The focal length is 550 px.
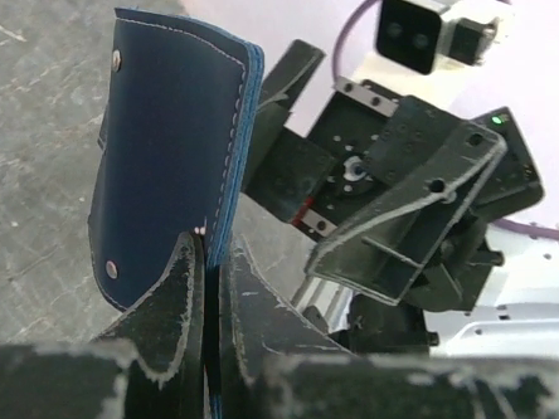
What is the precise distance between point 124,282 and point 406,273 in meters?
0.160

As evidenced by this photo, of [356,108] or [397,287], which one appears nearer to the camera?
[397,287]

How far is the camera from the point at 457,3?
305 mm

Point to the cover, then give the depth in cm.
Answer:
(176,152), 14.1 cm

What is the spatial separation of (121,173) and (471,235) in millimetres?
298

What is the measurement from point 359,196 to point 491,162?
3.02 inches

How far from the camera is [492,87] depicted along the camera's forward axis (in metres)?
0.716

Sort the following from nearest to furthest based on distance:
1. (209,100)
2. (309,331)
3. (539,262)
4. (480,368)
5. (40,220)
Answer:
1. (480,368)
2. (309,331)
3. (209,100)
4. (40,220)
5. (539,262)

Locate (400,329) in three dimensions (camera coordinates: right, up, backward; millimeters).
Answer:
(105, -105, -501)

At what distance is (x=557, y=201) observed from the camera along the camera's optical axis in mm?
742

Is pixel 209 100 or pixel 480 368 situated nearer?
pixel 480 368

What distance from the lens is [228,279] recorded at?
10.8 cm

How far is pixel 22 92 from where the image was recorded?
1.404 feet

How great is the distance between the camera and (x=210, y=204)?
133 mm

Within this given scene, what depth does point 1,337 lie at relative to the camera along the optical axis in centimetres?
32.9

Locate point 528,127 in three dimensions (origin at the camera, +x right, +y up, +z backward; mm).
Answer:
(313, 105, -720)

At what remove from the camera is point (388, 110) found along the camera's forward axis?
32.2 centimetres

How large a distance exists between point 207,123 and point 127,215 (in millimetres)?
47
